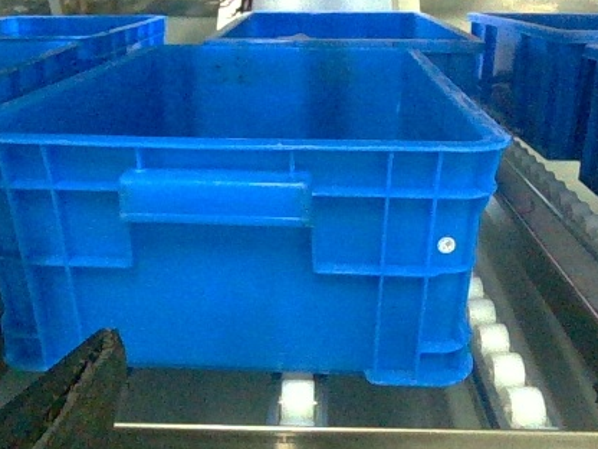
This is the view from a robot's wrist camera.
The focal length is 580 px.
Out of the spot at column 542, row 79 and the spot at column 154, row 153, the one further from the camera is the spot at column 542, row 79.
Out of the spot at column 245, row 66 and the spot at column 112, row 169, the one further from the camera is the spot at column 245, row 66.
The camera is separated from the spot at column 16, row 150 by 12.4 in.
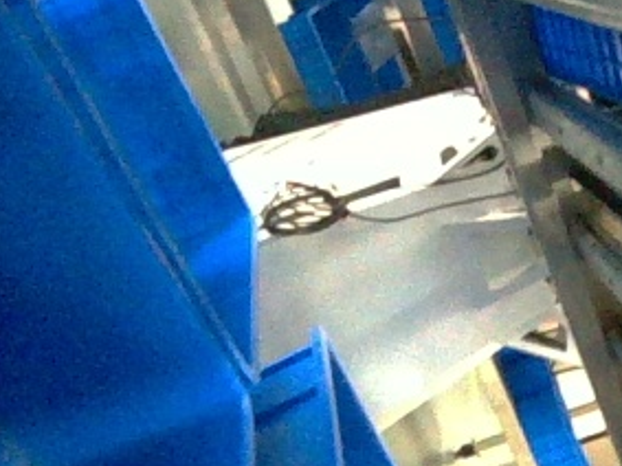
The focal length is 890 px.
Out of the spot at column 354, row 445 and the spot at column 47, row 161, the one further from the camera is the spot at column 354, row 445.
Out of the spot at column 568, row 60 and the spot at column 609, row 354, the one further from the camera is the spot at column 609, row 354.
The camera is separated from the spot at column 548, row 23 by 34.3 in.
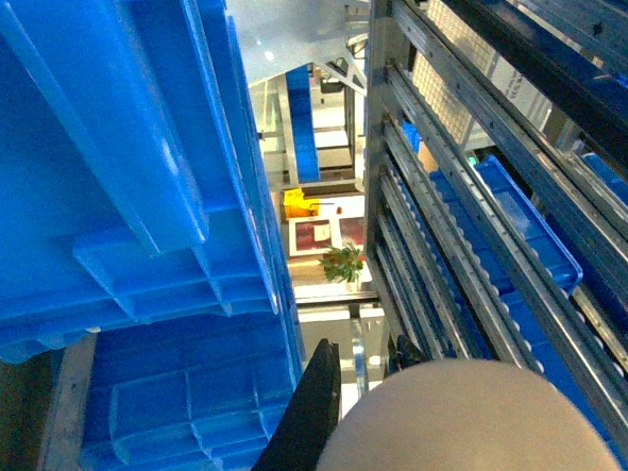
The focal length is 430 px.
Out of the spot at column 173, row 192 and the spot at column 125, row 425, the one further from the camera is the spot at column 125, row 425.
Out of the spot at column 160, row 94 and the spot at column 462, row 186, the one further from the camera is the spot at column 462, row 186.
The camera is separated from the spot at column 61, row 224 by 6.5 in.
